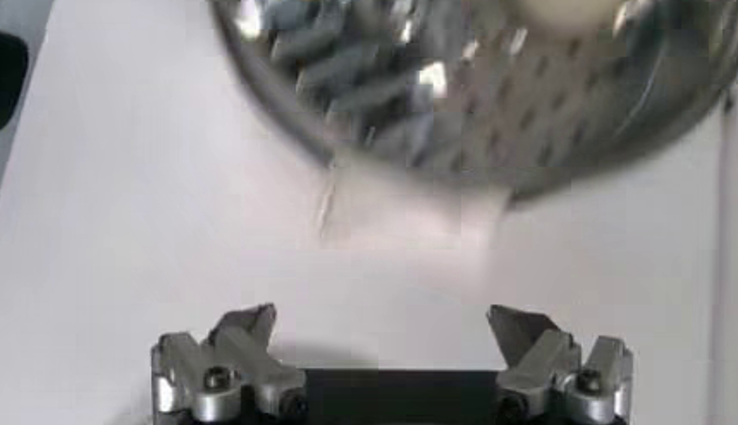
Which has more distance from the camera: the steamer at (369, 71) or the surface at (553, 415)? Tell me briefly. It's the steamer at (369, 71).
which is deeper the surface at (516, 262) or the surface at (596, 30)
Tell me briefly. It would be the surface at (516, 262).
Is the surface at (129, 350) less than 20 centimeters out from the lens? No.
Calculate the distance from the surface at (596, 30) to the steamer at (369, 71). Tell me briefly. 13.9 centimeters
